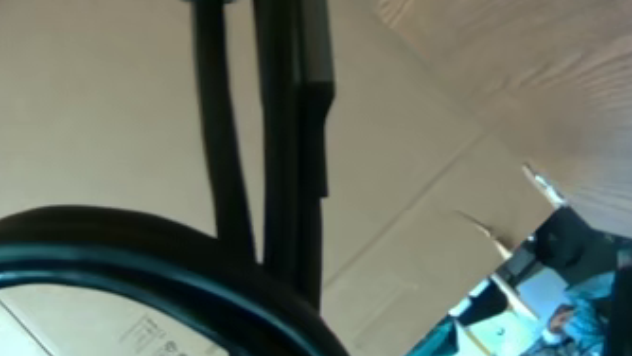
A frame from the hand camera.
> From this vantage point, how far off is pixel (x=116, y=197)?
From where the picture was taken, pixel (x=116, y=197) is about 85.2 cm away.
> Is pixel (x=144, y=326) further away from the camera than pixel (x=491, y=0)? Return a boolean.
True
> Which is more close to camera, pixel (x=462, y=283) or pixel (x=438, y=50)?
Depth-wise, of pixel (x=462, y=283) and pixel (x=438, y=50), the nearer is pixel (x=438, y=50).
